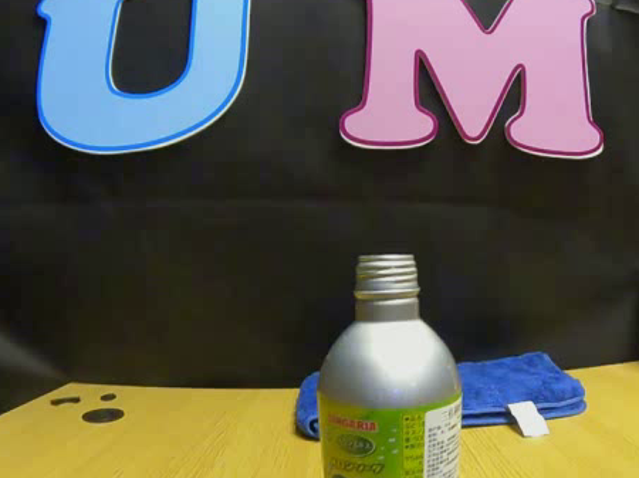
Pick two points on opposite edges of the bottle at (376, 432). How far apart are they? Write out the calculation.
Physical span ≈ 5.6 cm
Endpoints: (320, 434), (460, 430)
Apparent span = √((460 − 320)² + (434 − 430)²) = 140 px
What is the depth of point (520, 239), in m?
0.557
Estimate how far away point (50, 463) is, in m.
0.292
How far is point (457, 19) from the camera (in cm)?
46.7
